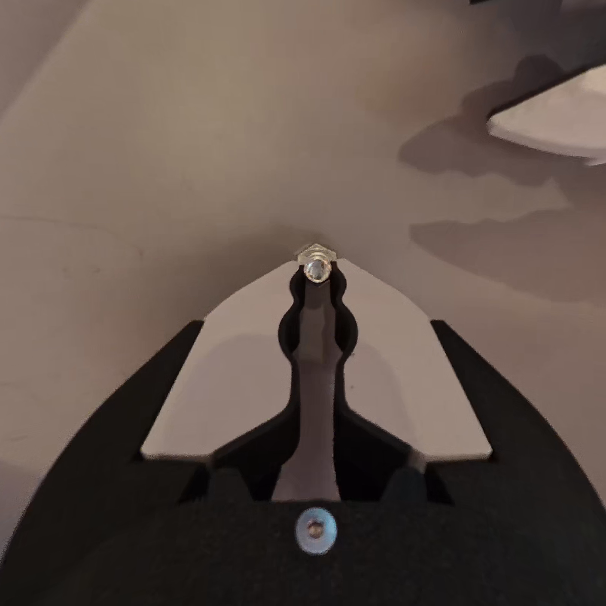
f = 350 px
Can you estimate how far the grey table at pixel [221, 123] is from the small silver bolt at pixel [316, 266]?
approx 2.9 inches
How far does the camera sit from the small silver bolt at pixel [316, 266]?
The small silver bolt at pixel [316, 266] sits about 5.0 inches away.
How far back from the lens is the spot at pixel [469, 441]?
I'd estimate 2.5 inches.
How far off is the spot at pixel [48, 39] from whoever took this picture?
Its depth is about 5.1 inches.
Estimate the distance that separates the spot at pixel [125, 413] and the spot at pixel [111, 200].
Somewhere around 3.9 inches.
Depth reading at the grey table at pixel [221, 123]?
Somewhere near 5.6 inches.
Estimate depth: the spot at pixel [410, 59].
I'd estimate 5.9 inches.
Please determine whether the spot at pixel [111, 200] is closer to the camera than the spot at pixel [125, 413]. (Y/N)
N
